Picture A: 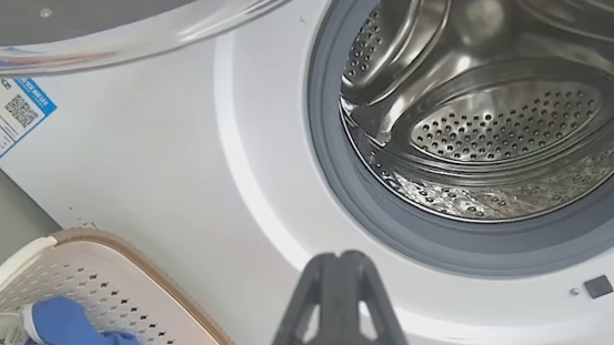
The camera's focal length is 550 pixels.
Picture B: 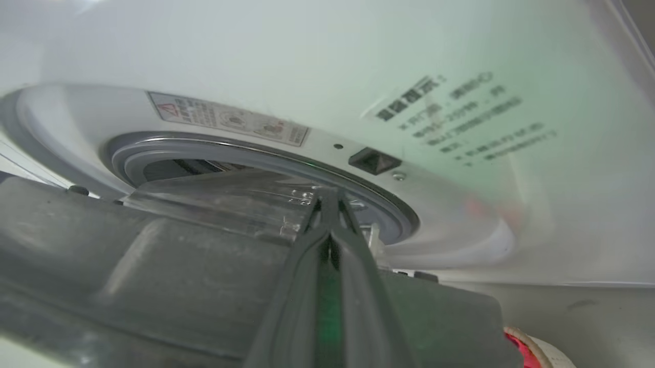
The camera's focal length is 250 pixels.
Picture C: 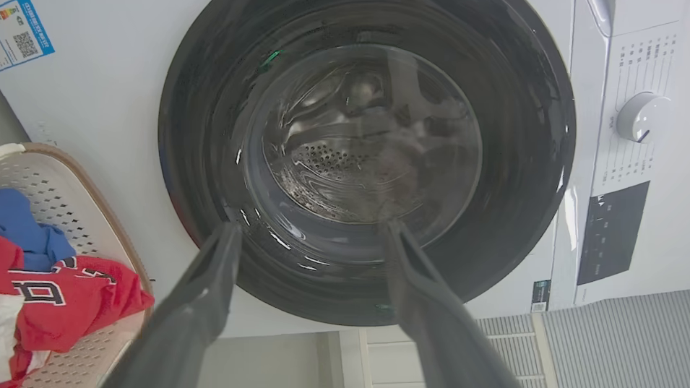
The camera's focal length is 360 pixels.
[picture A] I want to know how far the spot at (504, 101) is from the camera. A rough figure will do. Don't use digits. eighty-three centimetres
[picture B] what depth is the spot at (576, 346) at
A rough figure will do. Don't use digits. thirty-seven centimetres
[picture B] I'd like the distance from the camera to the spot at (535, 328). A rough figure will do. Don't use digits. forty-two centimetres
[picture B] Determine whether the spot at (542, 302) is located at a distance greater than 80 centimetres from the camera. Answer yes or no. no
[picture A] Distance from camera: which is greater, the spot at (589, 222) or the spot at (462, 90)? the spot at (462, 90)
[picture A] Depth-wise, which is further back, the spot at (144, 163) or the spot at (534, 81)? the spot at (534, 81)
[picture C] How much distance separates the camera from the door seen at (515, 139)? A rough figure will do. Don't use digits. forty-one centimetres
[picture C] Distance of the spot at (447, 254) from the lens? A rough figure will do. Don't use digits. forty-nine centimetres
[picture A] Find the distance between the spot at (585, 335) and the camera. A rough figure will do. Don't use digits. fifty-one centimetres
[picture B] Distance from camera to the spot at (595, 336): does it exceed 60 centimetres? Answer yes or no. no
